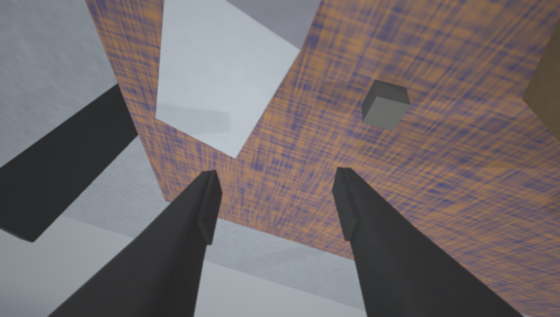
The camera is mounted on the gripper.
- Which is the more faraway one, the box seen at (226, 64) or the cube seen at (385, 105)?
- The cube
- The point at (527, 110) or the point at (490, 161): which one is nearer the camera?
- The point at (527, 110)
- For this image, determine the depth of the point at (505, 177).
- ~255 millimeters
- Would the point at (162, 140) be more than 500 millimeters from the camera in this shot? Write 1 for yes and 0 for no.
- 0
- What distance separates the cube seen at (385, 105) from the point at (4, 21)?
- ~2032 millimeters
- how far is it the point at (505, 177) to the point at (162, 140)
- ~457 millimeters
